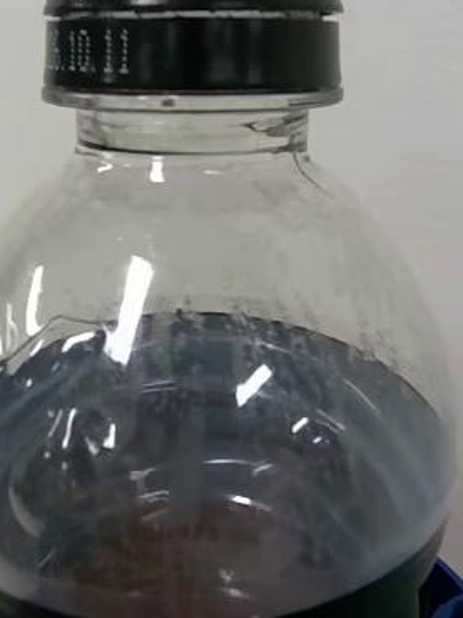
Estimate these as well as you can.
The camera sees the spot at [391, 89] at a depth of 8.1 inches.
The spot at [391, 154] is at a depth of 8.3 inches.
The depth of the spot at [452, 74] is 7.8 inches.
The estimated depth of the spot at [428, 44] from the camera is 7.8 inches.
